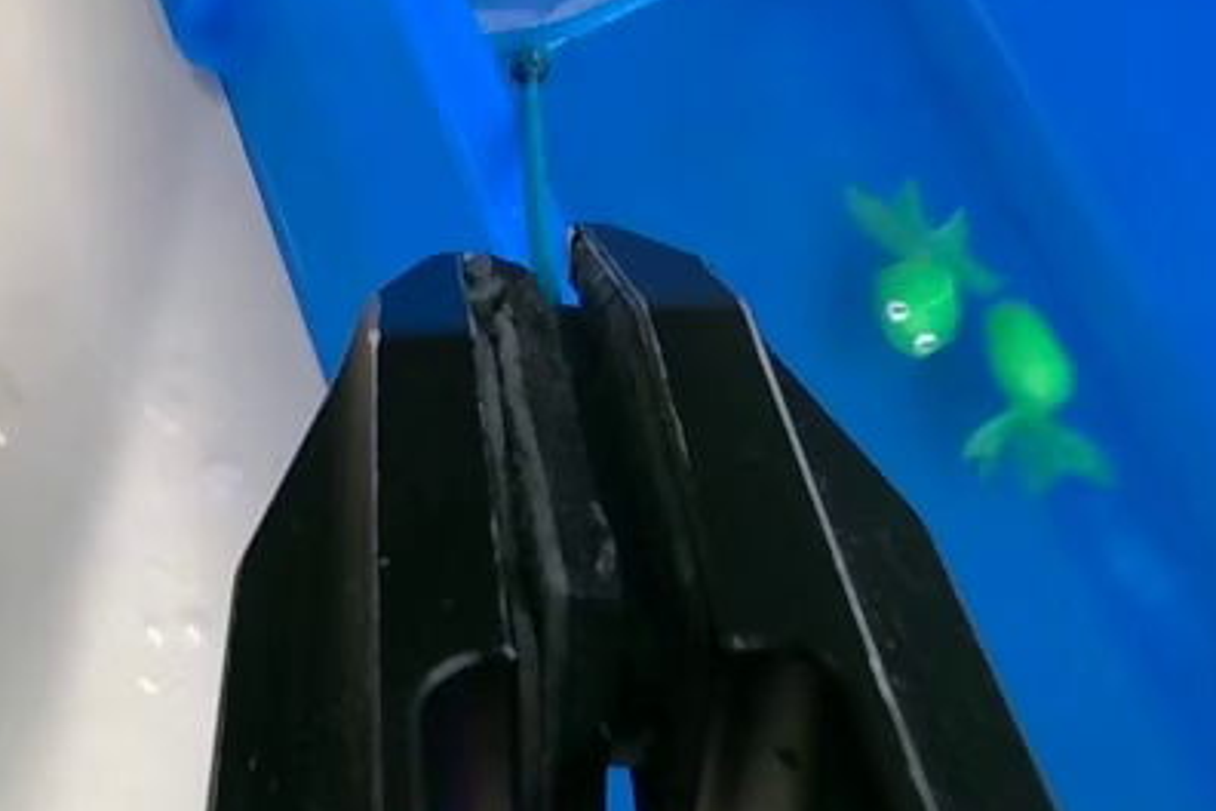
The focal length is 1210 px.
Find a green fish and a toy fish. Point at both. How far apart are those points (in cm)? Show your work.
Green fish: pixel (1030, 360), depth ≈ 25.9 cm
Toy fish: pixel (919, 293), depth ≈ 25.5 cm
Offset across the image ≈ 3.0 cm
Depth offset = 25.9 - 25.5 = 0.4 cm
Distance = √(offset across the image² + depth offset²) = √(3.0² + 0.4²) = 3.0 cm
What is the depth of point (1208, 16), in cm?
26.5
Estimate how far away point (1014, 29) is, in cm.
29.8
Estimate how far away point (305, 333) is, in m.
0.224
